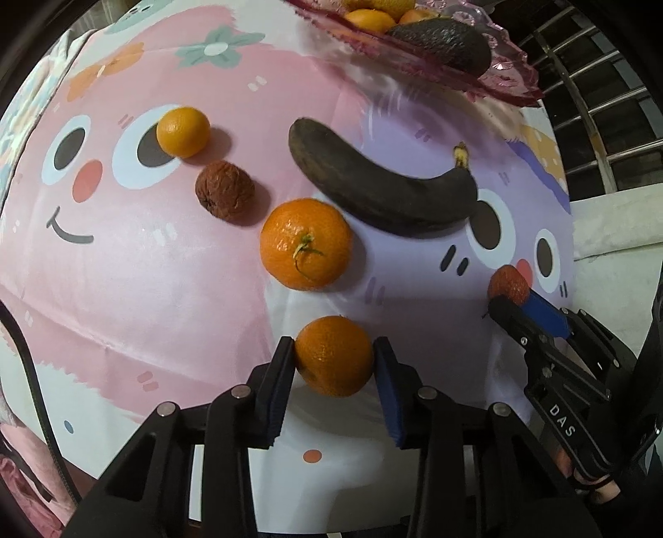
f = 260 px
The small orange @ (334, 355) closer than 0.2 m to the lens? Answer: Yep
closer one? pixel (506, 410) / the worktop @ (166, 290) Answer: Pixel (506, 410)
Camera distance of pixel (197, 349)? Answer: 0.128 m
Is pixel (205, 289) set back farther from the camera than pixel (478, 356)? Answer: Nope
Roughly how far is the small orange @ (334, 355) from the worktop @ (166, 290) in the actual scene? Answer: 0.101 m
I want to know how far pixel (354, 211) is from pixel (506, 410). Answer: 0.120 m
Distance of pixel (354, 211) from the lens? Answer: 0.137 m
i need the depth for pixel (237, 107) Answer: 0.135 m
